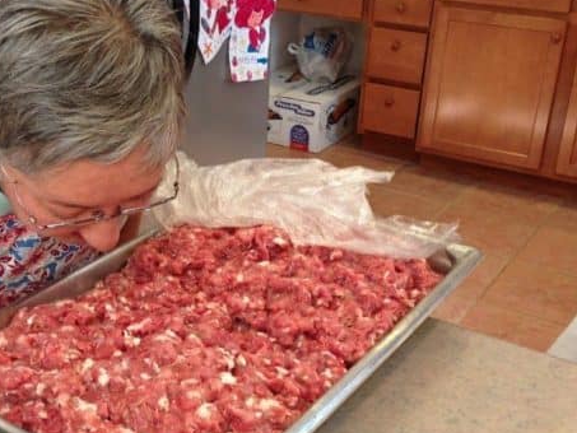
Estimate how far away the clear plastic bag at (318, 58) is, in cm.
412.1
